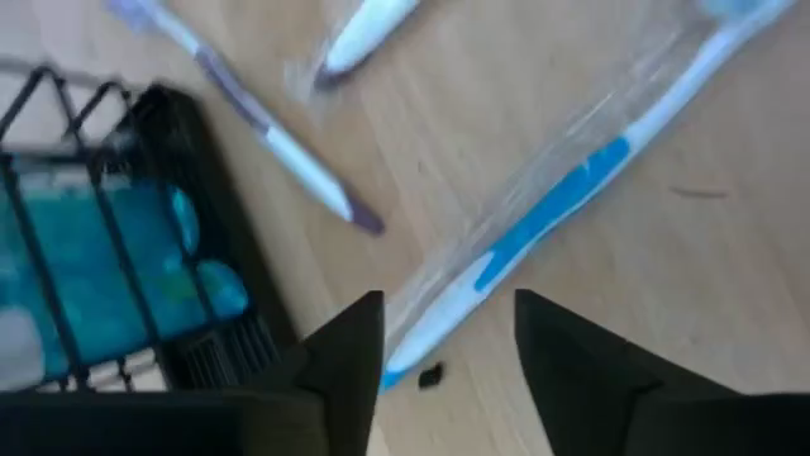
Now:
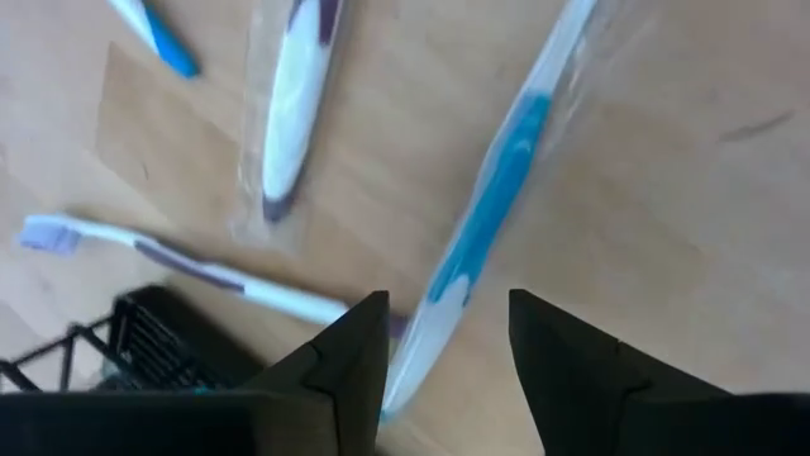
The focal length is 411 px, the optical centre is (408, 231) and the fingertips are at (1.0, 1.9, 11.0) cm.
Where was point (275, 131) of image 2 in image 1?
[363, 16]
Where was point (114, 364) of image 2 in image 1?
[130, 135]
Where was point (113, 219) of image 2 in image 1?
[187, 21]
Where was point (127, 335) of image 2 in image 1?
[146, 119]
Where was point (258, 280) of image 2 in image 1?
[283, 130]
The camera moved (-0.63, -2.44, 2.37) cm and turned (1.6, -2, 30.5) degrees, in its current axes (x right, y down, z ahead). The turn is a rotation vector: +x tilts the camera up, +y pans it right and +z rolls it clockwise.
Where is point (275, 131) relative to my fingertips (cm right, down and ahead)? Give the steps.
In image 1: (363, 16)
Lens distortion: small
Corrected for the turn = (363, 16) rotated by (-1.6, 2, -30.5) degrees = (280, 79)
Shift in y = 79 - 131 = -52 px
Pixels from centre = 79 - 231 = -152 px
Depth = (focal length * move down - pixels from centre * move ahead) / shift = (411 * (-2.44) - (-152) * 2.37) / (-52) = (-1002.84 - (-360.24)) / (-52) = -642.6 / (-52) = 12.4 cm
Right of the camera = (x - centre x) * depth / focal length = (275 - 408) * 12.4 / 411 = -4.0 cm
Down from the camera = (y - centre y) * depth / focal length = (131 - 231) * 12.4 / 411 = -3.0 cm
Offset = (right, down, depth) - fingertips = (-4.0, -3.0, 12.4) - (1.0, 1.9, 11.0) = (-5.0, -4.9, 1.4) cm
Between the fingers? no
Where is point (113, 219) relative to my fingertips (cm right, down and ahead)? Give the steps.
In image 1: (187, 21)
Lens distortion: small
Corrected for the turn = (187, 21) rotated by (-1.6, 2, -30.5) degrees = (136, 171)
Shift in y = 171 - 219 = -48 px
Pixels from centre = 171 - 231 = -60 px
Depth = (focal length * move down - pixels from centre * move ahead) / shift = (411 * (-2.44) - (-60) * 2.37) / (-48) = (-1002.84 - (-142.2)) / (-48) = -860.64 / (-48) = 17.9 cm
Right of the camera: about -13.0 cm
Down from the camera: about -0.5 cm
Offset = (right, down, depth) - fingertips = (-13.0, -0.5, 17.9) - (1.0, 1.9, 11.0) = (-14.0, -2.4, 6.9) cm
Between the fingers? no
